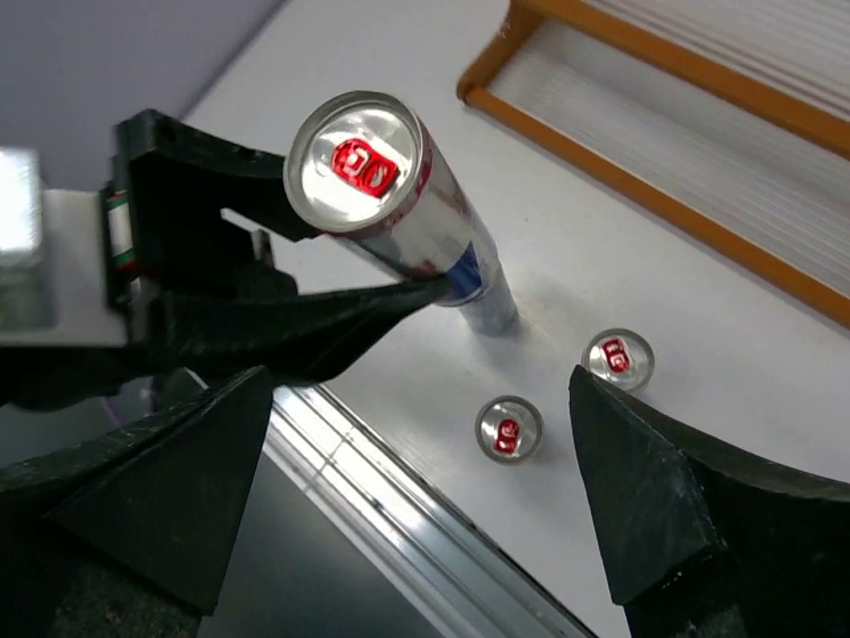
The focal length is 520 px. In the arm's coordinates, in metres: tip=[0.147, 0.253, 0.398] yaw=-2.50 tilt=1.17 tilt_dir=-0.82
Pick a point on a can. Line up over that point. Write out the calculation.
Can: at (509, 424)
Where the gripper would land: (520, 436)
Offset right in the picture ~ -0.008 m
Offset up in the picture ~ 0.008 m
Picture right, in the arm's axes = (cos(yaw), sin(yaw)) = (cos(-2.50), sin(-2.50)) = (-0.801, -0.598)
Picture up, in the arm's axes = (-sin(yaw), cos(yaw)) = (0.598, -0.801)
Move = offset right * picture right + offset up * picture up = -0.008 * (-0.801, -0.598) + 0.008 * (0.598, -0.801) = (0.011, -0.002) m
Target = tip + move = (0.147, 0.253) + (0.011, -0.002) = (0.158, 0.251) m
Length of the move = sqrt(0.011**2 + (-0.002)**2) = 0.011 m
Lined up already (within 0.02 m)? 0.011 < 0.02, so yes
